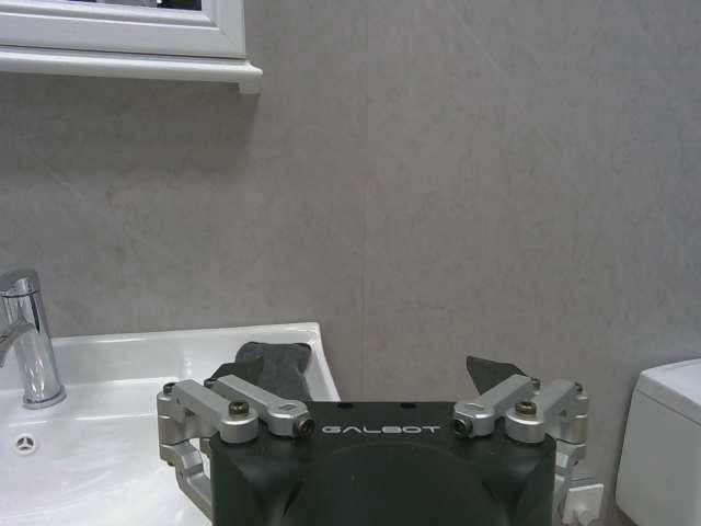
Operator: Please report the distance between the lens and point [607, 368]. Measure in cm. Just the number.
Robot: 84.3
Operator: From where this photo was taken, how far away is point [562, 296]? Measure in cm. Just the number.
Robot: 78.4
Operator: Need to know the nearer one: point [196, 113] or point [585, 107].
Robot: point [196, 113]
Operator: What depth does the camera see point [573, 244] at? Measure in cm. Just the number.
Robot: 76.0
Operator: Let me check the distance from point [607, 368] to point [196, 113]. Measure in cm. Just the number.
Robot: 87.9
